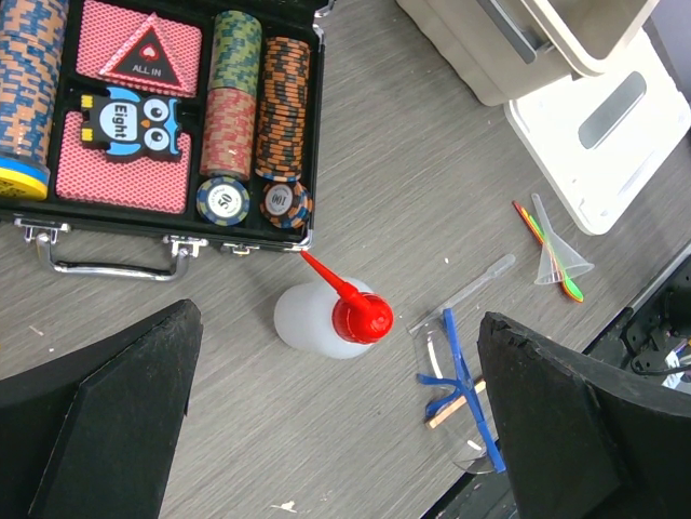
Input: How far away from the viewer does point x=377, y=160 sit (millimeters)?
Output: 469
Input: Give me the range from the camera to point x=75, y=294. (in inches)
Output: 13.9
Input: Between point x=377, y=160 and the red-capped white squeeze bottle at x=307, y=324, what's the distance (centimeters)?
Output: 20.9
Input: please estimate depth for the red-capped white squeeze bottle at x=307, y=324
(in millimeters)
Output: 332
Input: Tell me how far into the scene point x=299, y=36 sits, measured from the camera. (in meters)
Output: 0.413
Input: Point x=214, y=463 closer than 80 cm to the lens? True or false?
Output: True
